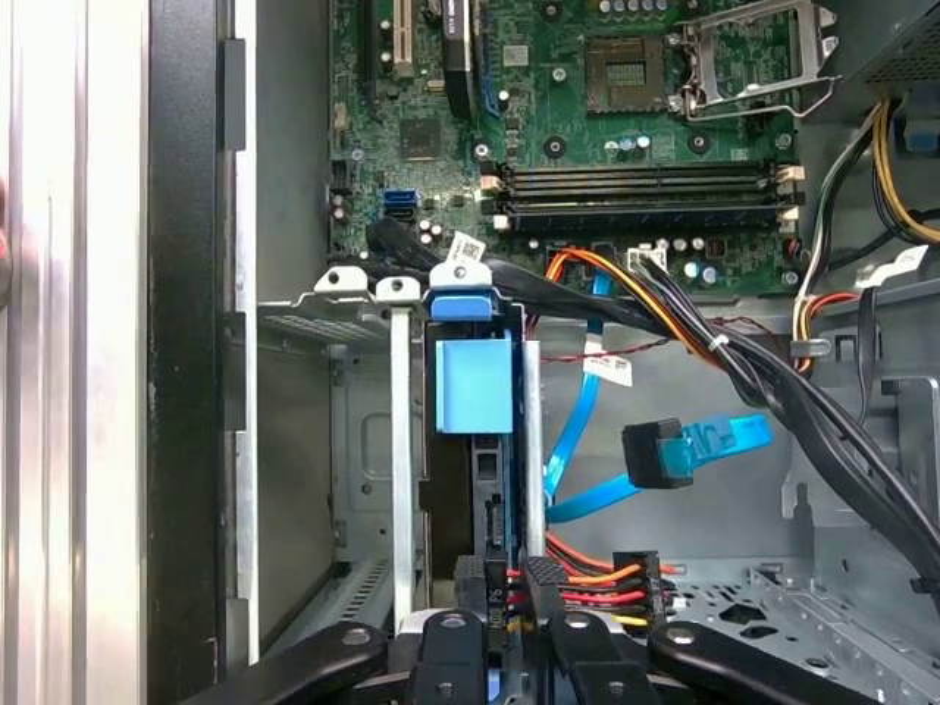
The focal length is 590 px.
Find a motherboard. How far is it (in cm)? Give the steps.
Position in the image: (520, 125)
Opposite edges: (332, 148), (795, 148)
Apparent size = 795 - 332 = 463 px
Real size ≈ 24.3 cm
Distance = focal length * real size / apparent size = 590 * 24.3 / 463 = 31.0 cm
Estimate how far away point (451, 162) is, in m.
0.309
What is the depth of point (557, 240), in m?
0.301
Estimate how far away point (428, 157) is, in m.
0.309
